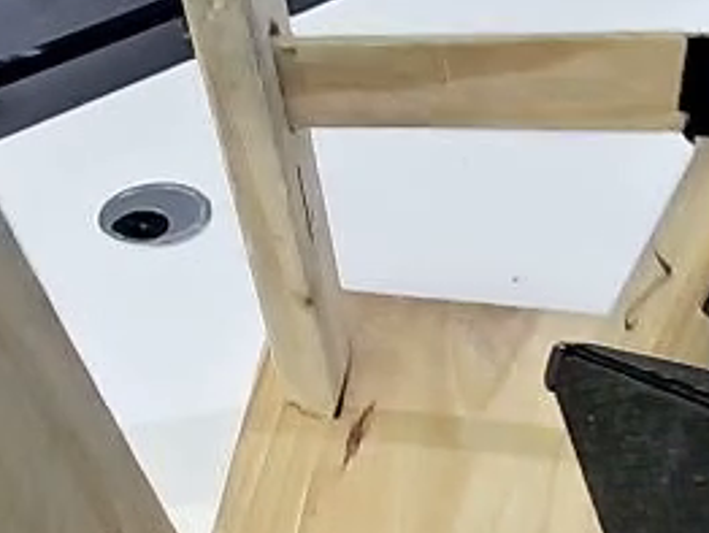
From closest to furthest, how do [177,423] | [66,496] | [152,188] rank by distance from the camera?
[66,496]
[177,423]
[152,188]

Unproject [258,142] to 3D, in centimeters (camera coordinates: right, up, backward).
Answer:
(-2.6, 3.4, -22.7)

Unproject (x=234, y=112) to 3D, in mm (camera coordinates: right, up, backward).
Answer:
(-32, 42, -220)

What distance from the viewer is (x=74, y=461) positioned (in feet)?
0.302

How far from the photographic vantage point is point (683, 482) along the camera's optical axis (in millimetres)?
79

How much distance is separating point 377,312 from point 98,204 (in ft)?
0.549

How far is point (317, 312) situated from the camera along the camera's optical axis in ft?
0.902

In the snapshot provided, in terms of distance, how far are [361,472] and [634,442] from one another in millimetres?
207

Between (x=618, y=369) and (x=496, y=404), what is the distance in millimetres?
225

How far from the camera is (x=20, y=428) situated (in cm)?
8.4

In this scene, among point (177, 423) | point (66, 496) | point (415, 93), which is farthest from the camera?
point (177, 423)

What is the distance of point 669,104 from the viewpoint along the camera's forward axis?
0.742ft

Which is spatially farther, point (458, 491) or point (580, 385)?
point (458, 491)

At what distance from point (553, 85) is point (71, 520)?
0.170 m

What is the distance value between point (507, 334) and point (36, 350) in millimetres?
275

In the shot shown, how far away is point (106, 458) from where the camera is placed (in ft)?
0.328

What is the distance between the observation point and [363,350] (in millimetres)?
332

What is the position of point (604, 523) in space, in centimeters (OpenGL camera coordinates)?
(2.5, -2.6, -9.0)

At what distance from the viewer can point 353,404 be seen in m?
0.309

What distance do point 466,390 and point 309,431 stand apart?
2.37 inches

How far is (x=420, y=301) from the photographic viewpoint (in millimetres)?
358

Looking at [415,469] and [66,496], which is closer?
[66,496]
